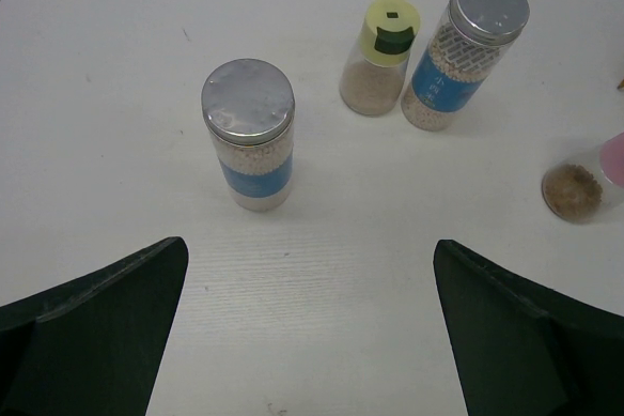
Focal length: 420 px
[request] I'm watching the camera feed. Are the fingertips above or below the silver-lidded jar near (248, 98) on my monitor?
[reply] below
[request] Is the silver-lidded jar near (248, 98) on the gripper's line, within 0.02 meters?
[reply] no
